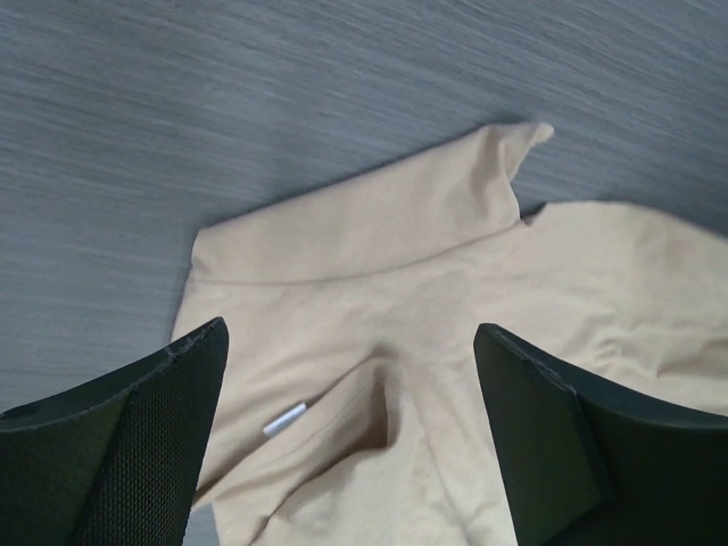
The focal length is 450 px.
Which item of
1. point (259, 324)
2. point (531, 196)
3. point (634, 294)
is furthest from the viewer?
point (634, 294)

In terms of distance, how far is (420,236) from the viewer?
294 millimetres

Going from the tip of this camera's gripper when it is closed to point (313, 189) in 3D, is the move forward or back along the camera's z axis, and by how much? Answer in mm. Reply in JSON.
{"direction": "forward", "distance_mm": 119}

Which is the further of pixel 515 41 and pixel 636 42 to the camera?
pixel 636 42

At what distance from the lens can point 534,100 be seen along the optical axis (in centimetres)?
30.3

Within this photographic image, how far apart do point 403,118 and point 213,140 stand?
11.4cm

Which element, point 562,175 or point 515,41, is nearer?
point 515,41

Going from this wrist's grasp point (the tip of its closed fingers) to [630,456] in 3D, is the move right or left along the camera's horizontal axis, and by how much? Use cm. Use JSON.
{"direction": "right", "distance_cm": 4.3}

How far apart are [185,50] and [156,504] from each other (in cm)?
22.1

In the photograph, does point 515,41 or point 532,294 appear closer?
point 515,41

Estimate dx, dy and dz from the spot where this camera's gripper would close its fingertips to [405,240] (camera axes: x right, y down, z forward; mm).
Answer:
(30, -41, 142)

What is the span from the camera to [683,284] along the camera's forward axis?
1.273 ft

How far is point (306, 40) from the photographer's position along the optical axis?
0.249 m

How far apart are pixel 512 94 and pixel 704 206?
0.216 meters

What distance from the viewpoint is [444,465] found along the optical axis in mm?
345

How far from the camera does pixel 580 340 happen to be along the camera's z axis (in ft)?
1.187

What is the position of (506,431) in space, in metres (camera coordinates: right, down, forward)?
(0.038, 0.042, 0.119)

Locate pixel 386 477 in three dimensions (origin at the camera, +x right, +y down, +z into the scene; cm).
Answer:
(1.3, 12.8, 28.3)

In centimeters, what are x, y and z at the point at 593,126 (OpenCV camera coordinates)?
(16.6, -10.8, 32.3)

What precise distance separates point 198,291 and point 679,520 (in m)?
0.242

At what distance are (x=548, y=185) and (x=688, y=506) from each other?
0.964ft

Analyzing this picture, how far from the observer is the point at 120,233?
0.786 ft

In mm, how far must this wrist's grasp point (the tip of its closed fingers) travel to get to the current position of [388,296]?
148

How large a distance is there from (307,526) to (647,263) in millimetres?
332

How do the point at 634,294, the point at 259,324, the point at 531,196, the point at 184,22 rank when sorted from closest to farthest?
the point at 184,22
the point at 259,324
the point at 531,196
the point at 634,294

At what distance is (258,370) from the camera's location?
0.278 meters

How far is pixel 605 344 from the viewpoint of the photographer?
0.372 metres
